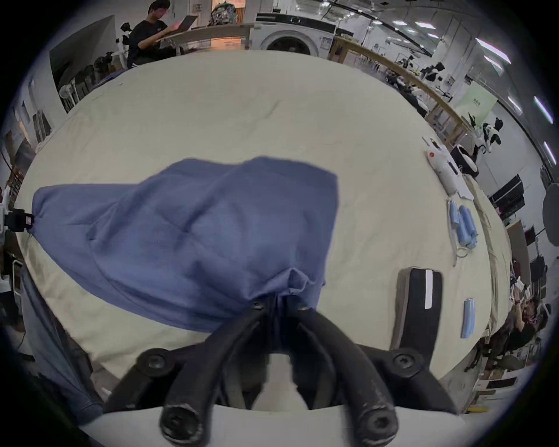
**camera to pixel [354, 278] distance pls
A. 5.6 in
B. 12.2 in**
A

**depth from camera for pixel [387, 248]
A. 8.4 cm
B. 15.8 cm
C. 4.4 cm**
B

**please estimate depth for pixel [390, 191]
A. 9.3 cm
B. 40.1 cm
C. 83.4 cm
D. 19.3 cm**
D

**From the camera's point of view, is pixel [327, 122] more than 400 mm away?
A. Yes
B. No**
B

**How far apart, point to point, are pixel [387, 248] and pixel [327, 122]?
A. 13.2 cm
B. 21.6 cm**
B

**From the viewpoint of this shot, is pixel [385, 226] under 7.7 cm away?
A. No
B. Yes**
A

